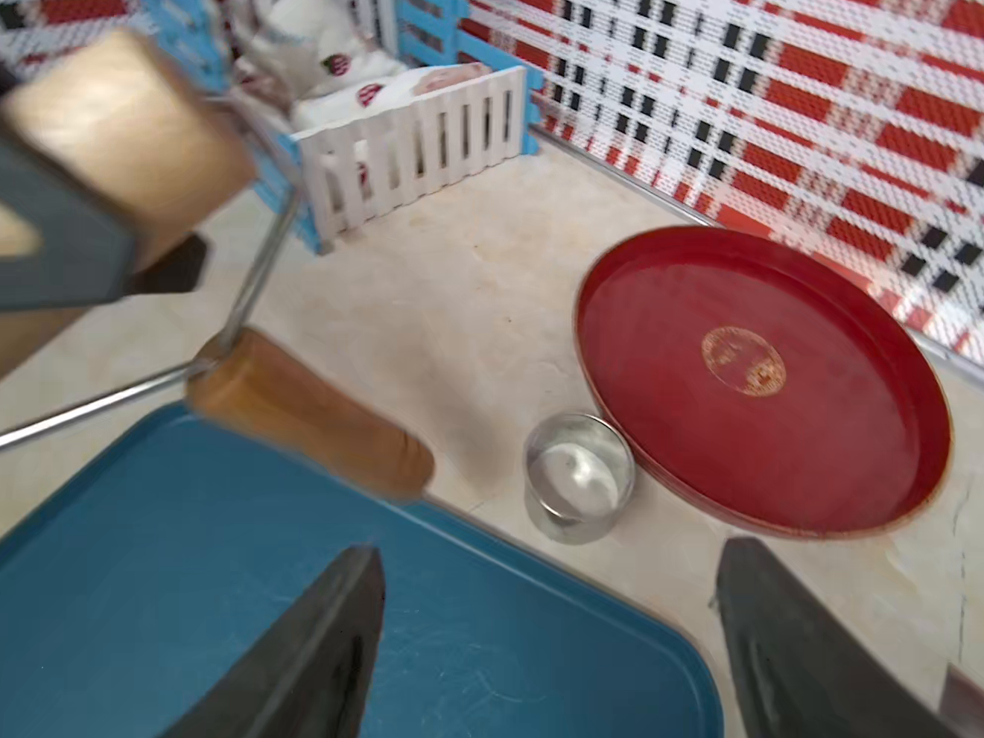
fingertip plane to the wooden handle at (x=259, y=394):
2.2 inches
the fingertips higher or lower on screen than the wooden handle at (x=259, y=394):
lower
